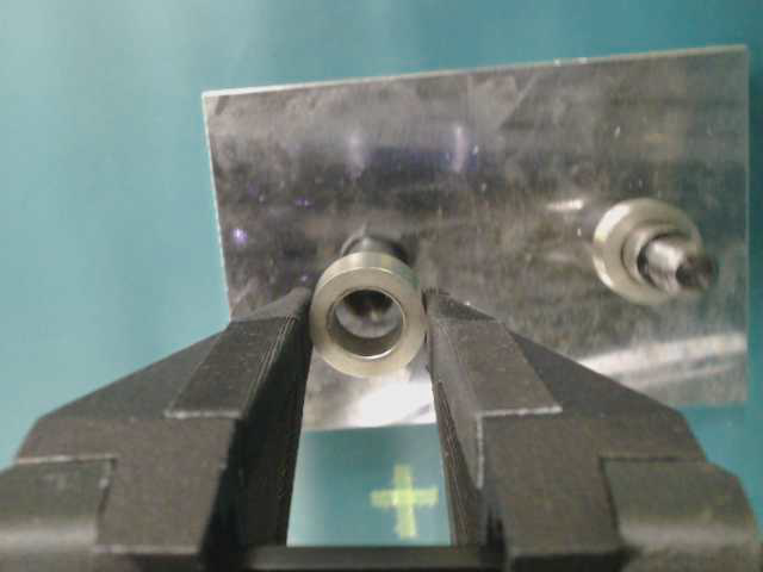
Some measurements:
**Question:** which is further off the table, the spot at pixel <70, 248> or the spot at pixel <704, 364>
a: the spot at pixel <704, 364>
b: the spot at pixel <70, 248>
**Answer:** a: the spot at pixel <704, 364>

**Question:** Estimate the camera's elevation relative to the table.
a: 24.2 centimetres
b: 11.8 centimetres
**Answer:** a: 24.2 centimetres

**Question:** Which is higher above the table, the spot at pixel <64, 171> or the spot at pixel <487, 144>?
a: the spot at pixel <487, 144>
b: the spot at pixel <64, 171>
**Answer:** a: the spot at pixel <487, 144>

